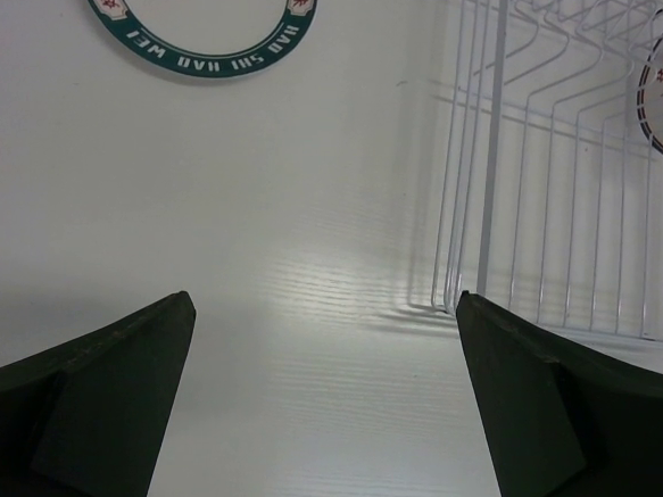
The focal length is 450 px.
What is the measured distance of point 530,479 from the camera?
0.305 feet

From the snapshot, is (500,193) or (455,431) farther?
(500,193)

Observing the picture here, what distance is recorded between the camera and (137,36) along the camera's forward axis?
1.101ft

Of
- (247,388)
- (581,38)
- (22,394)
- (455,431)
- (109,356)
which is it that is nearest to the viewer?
(22,394)

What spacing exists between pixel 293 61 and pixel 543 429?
35.4cm

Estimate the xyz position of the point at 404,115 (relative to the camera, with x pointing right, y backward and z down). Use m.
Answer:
(0.066, -0.398, -0.120)

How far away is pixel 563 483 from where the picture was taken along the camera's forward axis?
0.08m

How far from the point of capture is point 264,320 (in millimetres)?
347

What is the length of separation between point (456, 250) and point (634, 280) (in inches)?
8.26

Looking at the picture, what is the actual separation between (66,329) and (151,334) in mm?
237

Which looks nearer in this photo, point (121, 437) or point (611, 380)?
point (611, 380)

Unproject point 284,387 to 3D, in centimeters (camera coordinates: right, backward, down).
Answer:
(-3.6, -34.6, 10.7)

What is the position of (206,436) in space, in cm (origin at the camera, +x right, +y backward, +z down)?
(-9.1, -32.7, 13.7)

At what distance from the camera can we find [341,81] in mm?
385

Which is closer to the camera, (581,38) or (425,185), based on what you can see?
(425,185)

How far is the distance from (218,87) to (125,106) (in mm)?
71

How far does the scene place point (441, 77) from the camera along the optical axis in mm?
413

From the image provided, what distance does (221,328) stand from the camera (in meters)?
0.34

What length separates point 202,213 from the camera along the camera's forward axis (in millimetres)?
343

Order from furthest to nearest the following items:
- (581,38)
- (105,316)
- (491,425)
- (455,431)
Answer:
(581,38), (455,431), (105,316), (491,425)

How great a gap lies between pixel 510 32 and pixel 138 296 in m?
0.42

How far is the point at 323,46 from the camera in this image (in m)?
0.38

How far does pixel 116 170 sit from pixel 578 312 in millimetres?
428
